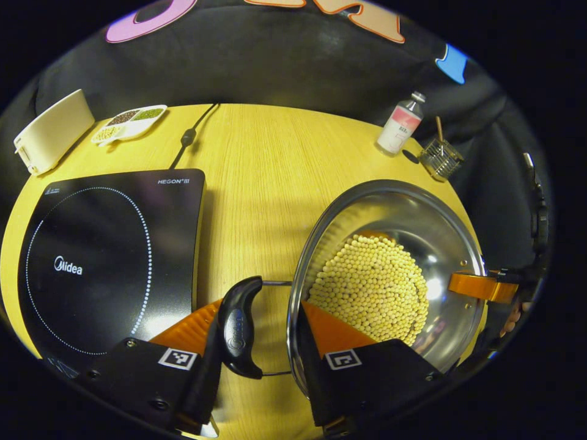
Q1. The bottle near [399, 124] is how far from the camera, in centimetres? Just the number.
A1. 29.9

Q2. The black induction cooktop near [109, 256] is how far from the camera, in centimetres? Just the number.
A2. 10.6

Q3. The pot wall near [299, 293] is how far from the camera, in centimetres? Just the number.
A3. 11.6

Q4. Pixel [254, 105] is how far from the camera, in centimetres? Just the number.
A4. 37.3

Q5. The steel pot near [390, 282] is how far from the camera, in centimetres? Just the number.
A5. 19.9

